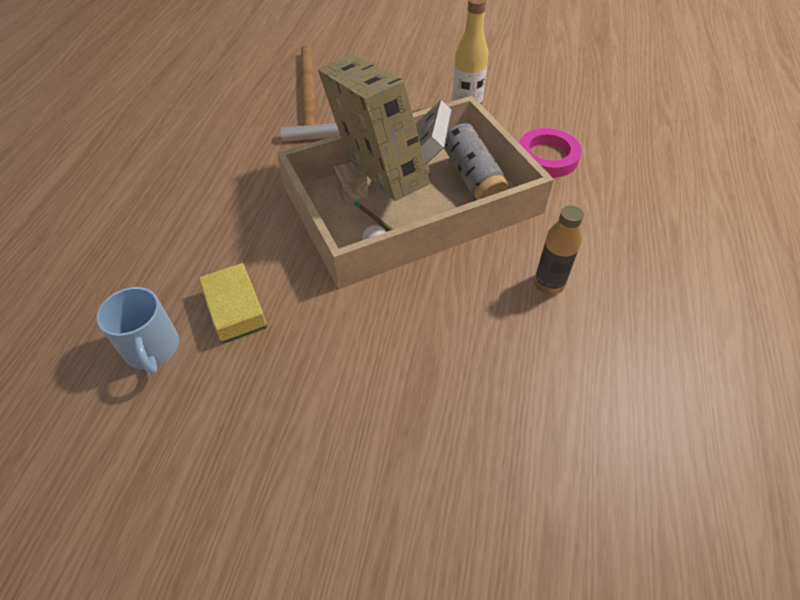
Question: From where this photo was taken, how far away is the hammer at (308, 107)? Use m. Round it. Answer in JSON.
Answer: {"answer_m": 1.11}

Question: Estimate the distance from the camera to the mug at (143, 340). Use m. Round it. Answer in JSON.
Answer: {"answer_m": 0.74}

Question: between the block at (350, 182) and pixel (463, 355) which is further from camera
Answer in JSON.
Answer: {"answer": "block at (350, 182)"}

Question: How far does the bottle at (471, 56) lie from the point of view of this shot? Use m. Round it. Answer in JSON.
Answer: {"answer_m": 1.00}

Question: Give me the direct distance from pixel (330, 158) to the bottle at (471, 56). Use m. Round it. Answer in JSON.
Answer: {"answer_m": 0.31}

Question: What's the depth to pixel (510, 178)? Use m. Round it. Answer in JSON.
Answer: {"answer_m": 1.01}

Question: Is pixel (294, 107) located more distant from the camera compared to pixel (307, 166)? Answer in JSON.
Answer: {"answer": true}

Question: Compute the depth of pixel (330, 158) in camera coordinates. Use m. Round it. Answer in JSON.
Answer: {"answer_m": 1.00}

